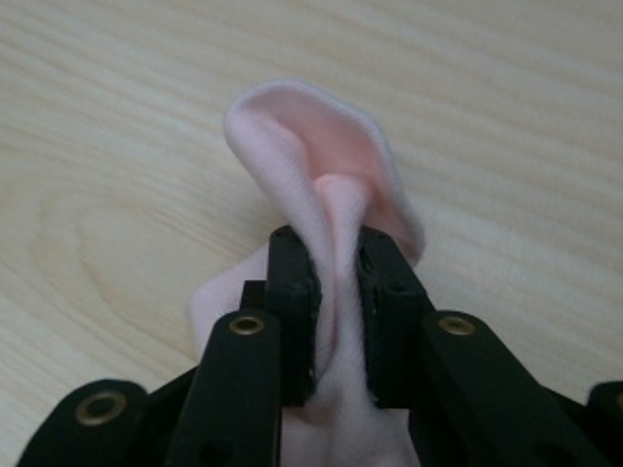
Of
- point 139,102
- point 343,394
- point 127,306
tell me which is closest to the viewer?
point 343,394

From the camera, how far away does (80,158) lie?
0.13 metres

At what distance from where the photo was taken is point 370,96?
144mm

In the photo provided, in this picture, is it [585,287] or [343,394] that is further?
[585,287]

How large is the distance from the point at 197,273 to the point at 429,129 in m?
0.09

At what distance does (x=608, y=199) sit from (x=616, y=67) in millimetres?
52

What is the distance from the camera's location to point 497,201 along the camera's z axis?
13.3cm

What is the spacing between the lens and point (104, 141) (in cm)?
13.6

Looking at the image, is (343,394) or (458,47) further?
(458,47)

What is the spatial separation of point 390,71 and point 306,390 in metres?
0.11

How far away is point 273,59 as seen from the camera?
14.8 centimetres

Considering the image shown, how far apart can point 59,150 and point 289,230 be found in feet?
0.29

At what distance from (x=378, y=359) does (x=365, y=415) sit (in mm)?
13

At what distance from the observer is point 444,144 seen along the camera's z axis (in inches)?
5.48

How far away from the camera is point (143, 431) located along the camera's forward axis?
55 millimetres

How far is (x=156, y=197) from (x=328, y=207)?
0.06 meters

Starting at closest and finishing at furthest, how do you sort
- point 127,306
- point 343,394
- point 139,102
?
1. point 343,394
2. point 127,306
3. point 139,102

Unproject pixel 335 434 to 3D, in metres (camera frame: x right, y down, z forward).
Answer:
(0.005, 0.040, 0.084)

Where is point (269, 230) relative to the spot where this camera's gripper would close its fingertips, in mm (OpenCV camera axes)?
(-16, -9, 15)

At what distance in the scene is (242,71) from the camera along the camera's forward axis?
0.15 m

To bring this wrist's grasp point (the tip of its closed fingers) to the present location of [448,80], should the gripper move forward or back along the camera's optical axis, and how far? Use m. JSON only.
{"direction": "forward", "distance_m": 0.035}

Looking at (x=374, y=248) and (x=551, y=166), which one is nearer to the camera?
(x=374, y=248)

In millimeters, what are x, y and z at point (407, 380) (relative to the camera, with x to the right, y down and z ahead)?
(18, 27, 80)

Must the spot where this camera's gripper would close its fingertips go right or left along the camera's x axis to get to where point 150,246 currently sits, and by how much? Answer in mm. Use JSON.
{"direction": "left", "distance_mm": 51}

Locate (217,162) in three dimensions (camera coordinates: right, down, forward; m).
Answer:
(-0.031, -0.023, 0.135)

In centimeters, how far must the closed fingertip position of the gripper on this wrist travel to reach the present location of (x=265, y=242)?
2.0

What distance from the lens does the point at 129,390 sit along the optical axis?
2.33 inches
